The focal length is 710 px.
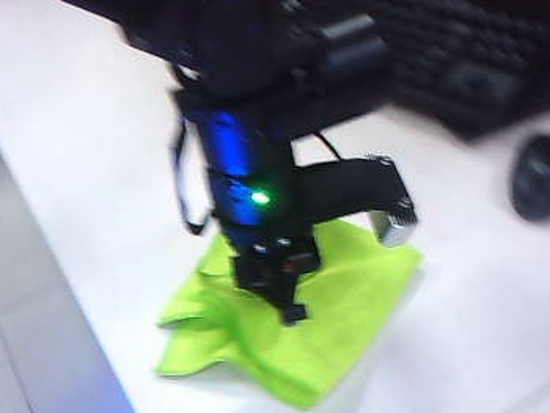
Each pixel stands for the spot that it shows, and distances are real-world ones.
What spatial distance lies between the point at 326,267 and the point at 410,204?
4.45 inches

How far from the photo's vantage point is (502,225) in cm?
59.3

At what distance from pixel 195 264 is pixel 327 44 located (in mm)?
260

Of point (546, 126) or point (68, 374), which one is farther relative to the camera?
point (68, 374)

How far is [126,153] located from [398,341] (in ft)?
1.120

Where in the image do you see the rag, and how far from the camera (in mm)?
(330, 319), 522 mm

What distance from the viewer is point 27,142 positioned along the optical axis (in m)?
0.741

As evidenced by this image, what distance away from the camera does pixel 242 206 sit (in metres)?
0.432

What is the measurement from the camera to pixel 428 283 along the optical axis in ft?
1.824

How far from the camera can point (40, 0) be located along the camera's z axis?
960mm

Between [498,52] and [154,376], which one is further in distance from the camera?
[498,52]

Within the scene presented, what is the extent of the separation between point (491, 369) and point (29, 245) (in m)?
1.433

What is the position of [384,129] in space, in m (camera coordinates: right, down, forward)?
(0.107, -0.075, 0.700)

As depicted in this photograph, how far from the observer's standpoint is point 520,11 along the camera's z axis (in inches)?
28.86

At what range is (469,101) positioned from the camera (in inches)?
25.80

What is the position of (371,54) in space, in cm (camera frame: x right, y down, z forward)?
(5.4, -8.4, 39.9)

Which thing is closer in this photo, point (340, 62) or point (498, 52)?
point (340, 62)

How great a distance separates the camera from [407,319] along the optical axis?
53.3 cm
